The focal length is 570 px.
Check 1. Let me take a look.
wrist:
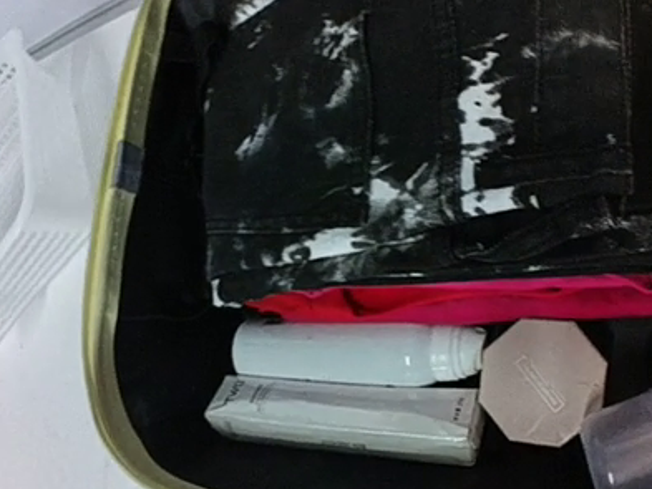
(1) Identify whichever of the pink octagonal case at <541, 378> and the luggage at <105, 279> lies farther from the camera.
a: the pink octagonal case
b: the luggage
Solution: b: the luggage
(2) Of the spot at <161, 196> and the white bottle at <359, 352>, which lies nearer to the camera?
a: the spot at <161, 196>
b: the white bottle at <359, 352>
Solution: b: the white bottle at <359, 352>
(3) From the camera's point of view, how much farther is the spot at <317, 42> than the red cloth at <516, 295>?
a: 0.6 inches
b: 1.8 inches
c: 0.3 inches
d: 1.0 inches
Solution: b: 1.8 inches
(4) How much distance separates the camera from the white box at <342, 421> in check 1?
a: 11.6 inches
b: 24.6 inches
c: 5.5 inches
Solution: a: 11.6 inches
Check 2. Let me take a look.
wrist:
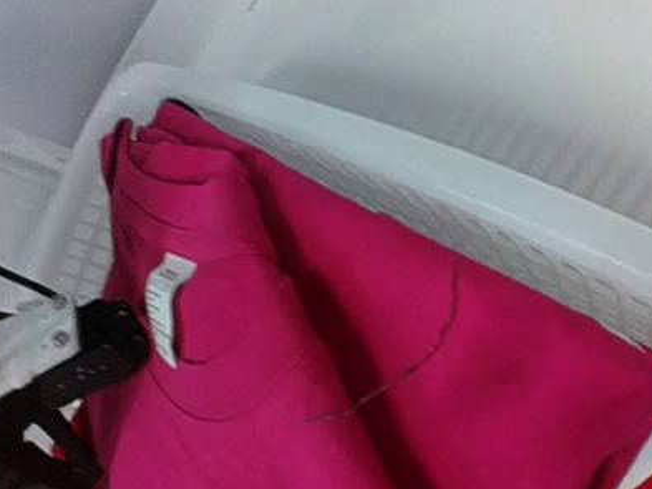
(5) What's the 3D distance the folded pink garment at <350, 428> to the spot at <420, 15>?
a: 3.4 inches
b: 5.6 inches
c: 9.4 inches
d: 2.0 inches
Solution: c: 9.4 inches
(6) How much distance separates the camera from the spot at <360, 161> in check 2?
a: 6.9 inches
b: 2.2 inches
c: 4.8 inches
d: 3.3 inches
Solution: a: 6.9 inches
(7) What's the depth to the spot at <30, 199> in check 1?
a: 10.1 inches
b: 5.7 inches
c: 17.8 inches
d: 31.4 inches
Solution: c: 17.8 inches
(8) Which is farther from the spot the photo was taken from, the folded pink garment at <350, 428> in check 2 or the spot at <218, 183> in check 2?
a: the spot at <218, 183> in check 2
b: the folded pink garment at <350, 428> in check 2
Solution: a: the spot at <218, 183> in check 2
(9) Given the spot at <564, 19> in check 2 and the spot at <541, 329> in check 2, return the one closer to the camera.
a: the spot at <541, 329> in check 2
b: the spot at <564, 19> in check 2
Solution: a: the spot at <541, 329> in check 2
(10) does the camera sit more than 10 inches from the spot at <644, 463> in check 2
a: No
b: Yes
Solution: a: No
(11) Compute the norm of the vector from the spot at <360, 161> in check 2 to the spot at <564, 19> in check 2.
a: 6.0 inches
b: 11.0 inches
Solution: a: 6.0 inches
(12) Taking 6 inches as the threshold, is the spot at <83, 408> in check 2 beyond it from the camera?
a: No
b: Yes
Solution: b: Yes
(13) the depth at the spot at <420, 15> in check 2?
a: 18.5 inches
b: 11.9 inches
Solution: b: 11.9 inches
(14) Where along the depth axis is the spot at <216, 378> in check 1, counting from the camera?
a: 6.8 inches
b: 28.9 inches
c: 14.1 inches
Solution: c: 14.1 inches
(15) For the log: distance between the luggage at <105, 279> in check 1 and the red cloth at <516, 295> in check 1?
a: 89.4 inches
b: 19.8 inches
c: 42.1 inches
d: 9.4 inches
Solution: d: 9.4 inches
